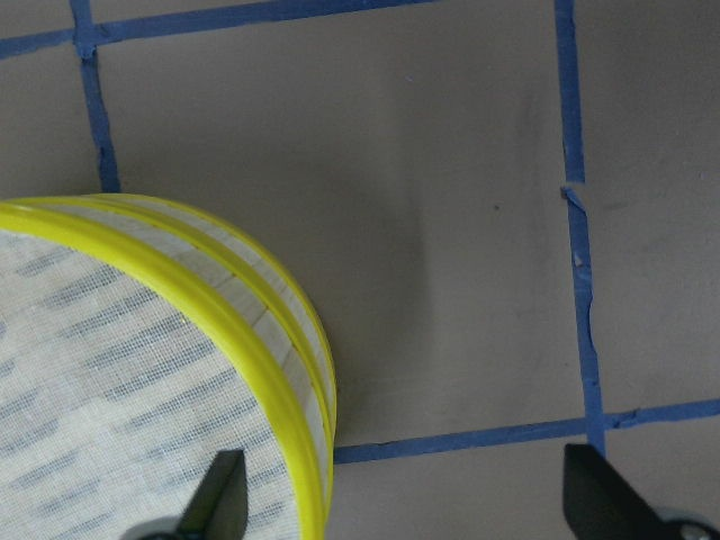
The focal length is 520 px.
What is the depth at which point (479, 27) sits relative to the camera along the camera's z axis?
0.260 m

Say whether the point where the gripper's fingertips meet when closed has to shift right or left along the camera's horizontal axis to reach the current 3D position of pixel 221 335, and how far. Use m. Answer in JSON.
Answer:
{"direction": "left", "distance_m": 0.053}

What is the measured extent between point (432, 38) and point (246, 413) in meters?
0.197

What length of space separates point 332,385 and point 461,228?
0.344ft

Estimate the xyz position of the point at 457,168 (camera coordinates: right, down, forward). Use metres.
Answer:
(0.047, -0.051, 0.269)

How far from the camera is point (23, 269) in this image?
7.33 inches

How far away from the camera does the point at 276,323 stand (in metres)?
0.192

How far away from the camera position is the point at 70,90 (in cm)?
26.1

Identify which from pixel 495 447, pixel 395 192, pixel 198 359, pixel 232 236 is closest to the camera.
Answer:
pixel 198 359

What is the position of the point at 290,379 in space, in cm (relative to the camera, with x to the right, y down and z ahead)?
(-2.5, 3.8, 17.3)

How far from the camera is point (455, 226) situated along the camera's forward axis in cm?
27.4

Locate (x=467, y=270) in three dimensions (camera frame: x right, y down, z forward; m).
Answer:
(0.054, 0.002, 0.277)

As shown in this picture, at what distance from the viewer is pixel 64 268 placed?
7.31 inches

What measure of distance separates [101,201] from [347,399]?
15.9 cm

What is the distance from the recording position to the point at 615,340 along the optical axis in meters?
0.283

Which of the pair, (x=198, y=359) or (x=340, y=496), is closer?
(x=198, y=359)

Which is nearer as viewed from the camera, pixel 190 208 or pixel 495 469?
pixel 190 208

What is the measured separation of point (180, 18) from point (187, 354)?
0.171 meters

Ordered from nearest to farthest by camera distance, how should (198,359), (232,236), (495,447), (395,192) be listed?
(198,359), (232,236), (395,192), (495,447)

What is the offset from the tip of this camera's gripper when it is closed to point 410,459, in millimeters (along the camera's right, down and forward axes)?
(13, 48, 132)

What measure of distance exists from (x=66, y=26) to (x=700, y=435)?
40.2 cm

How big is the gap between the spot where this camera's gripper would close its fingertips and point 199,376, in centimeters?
8.4

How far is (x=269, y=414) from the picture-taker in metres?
0.155

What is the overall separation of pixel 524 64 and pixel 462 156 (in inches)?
2.16

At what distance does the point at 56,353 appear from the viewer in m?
0.193

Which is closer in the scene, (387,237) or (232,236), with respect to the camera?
(232,236)

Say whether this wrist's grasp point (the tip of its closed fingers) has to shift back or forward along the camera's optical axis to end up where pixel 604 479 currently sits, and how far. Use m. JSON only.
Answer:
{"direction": "back", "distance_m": 0.036}
